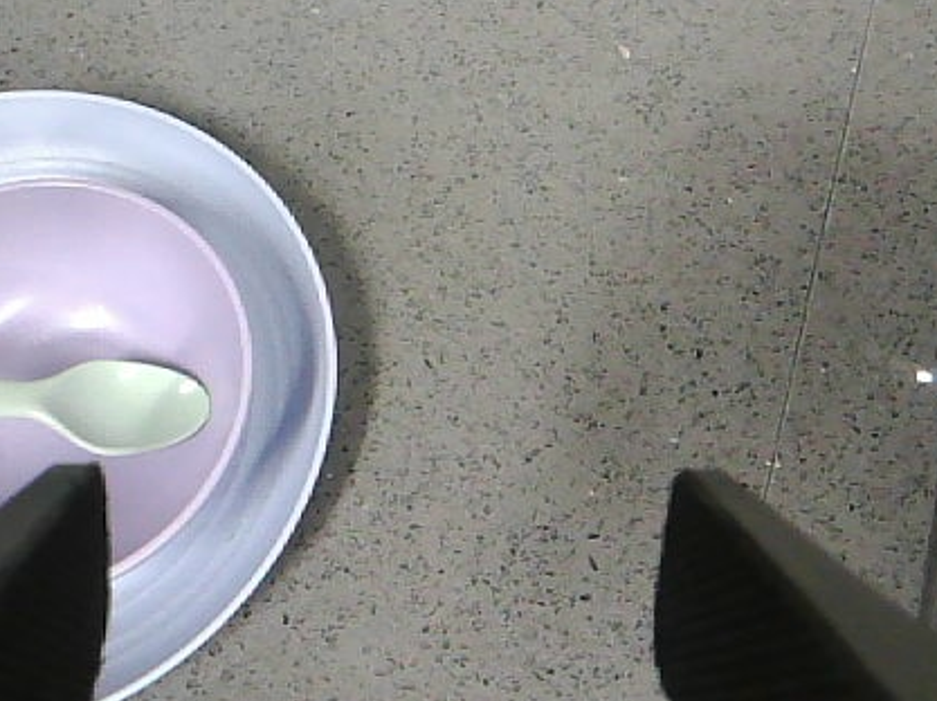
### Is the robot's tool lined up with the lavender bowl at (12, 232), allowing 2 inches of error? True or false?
False.

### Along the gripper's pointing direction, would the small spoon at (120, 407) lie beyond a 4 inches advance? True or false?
True.

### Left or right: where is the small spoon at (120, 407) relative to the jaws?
Left.

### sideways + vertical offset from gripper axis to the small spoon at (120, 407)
Left 3.4 inches; down 4.0 inches.

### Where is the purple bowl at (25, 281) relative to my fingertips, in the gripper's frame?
Left 4.9 inches; down 2.8 inches; forward 10.2 inches.

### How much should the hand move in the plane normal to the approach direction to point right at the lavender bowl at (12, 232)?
Left 5.0 inches; down 2.1 inches.

